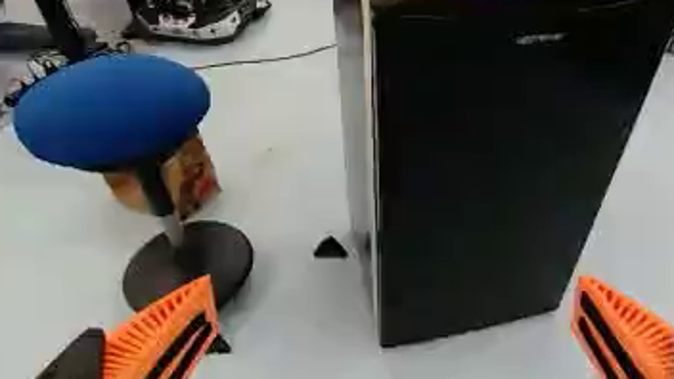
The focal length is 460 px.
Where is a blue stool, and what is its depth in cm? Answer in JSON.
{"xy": [117, 111], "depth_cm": 78.3}
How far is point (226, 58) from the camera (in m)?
2.200
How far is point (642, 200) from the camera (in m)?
1.435
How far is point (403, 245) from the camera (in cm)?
83.7
